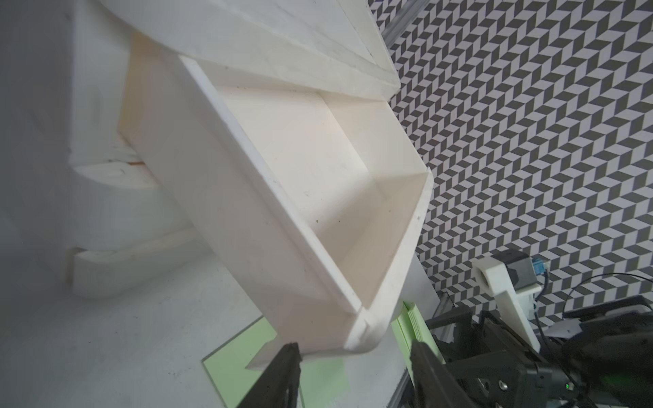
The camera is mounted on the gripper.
Depth to the light green sticky note seen at <323, 377>, please. Answer: ~32cm
How much should the claw move across and up or down to aim at the light green sticky note seen at <323, 377>? Answer: left: 3cm; down: 24cm
